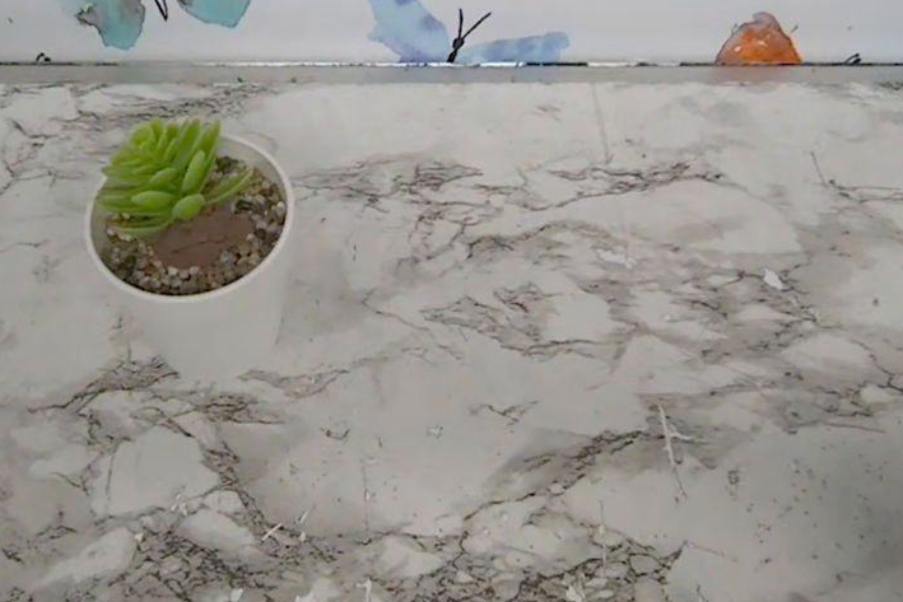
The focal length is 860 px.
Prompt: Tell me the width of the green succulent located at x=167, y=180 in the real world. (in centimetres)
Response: approx. 5.5 cm

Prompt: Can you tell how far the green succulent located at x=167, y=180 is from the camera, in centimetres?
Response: approx. 35.8 cm

